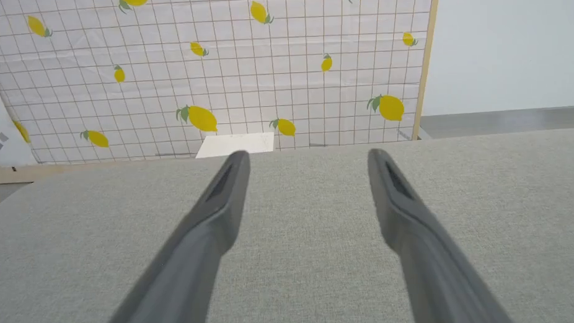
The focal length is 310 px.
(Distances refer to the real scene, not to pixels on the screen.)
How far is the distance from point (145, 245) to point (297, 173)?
18.8 cm

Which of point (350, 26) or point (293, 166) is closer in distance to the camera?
point (293, 166)

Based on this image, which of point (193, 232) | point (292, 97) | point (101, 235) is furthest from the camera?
point (292, 97)

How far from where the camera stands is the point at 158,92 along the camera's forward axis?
0.874m

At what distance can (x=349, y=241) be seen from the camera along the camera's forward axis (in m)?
0.283

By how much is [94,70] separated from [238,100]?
403mm

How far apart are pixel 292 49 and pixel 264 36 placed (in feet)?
0.275

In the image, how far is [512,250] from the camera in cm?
26.0

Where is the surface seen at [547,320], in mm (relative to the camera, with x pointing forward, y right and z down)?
(210, 188, 115)

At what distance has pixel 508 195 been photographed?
320 mm

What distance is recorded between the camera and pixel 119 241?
309 millimetres

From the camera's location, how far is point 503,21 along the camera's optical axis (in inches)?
37.22

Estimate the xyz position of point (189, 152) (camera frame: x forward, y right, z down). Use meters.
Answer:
(0.992, -0.316, -0.030)

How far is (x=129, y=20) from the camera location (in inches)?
30.00

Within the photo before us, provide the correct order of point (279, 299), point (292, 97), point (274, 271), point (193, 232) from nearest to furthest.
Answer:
point (193, 232) → point (279, 299) → point (274, 271) → point (292, 97)

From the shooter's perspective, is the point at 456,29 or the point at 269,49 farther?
the point at 456,29

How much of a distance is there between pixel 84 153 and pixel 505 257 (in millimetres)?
1113

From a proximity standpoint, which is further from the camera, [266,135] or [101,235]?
[266,135]

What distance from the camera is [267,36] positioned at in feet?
2.612

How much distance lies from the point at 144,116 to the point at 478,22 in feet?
3.692

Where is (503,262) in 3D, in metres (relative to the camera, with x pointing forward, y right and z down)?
(0.252, 0.185, 0.086)

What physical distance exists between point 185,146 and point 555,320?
37.01 inches

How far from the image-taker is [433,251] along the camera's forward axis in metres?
0.074
